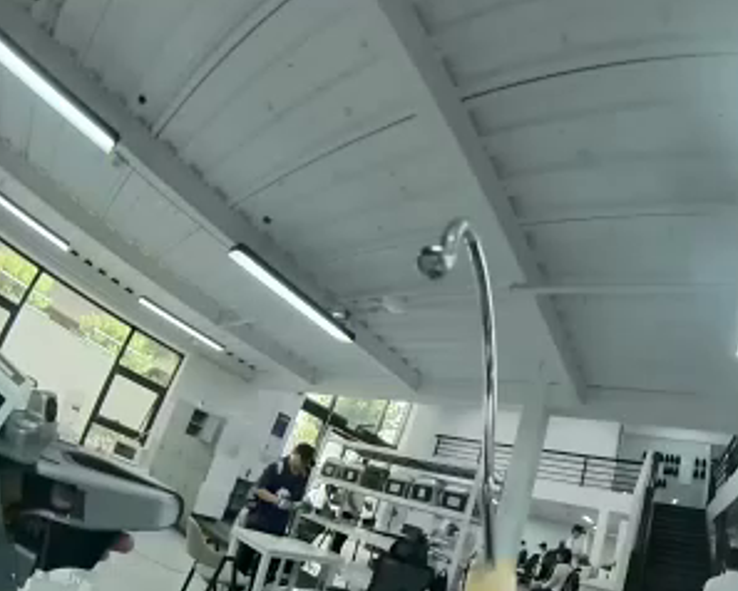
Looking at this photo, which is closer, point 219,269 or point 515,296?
point 515,296

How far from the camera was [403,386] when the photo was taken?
4.429 m

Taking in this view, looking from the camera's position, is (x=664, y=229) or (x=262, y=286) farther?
(x=262, y=286)

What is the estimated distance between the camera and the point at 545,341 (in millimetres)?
2360

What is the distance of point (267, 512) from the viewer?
3.087 m

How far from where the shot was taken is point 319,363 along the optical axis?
16.992 feet

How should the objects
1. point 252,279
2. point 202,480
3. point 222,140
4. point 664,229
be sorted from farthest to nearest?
point 202,480 → point 252,279 → point 222,140 → point 664,229

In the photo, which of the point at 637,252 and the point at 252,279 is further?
the point at 252,279

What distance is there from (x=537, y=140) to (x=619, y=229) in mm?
601

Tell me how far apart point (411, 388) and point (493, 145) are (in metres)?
3.100

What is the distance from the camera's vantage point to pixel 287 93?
1.935 m

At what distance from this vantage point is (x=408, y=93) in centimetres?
151.3

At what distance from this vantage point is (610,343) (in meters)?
2.304

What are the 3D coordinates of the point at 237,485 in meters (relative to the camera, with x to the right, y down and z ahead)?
(-2.327, 2.925, 5.815)

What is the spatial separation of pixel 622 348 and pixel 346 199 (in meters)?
2.110

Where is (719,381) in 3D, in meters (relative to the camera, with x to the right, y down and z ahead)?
(2.544, 0.464, 1.949)

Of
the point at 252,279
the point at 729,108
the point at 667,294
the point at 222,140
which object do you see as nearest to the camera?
the point at 729,108

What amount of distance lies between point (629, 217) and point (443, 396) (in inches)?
113.86

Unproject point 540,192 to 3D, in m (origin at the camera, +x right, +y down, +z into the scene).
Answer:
(0.779, -0.533, 1.730)

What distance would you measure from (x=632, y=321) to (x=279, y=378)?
16.564ft

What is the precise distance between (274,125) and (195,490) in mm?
5445

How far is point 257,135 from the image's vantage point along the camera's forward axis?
7.391 feet

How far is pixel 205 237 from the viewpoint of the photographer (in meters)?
3.455
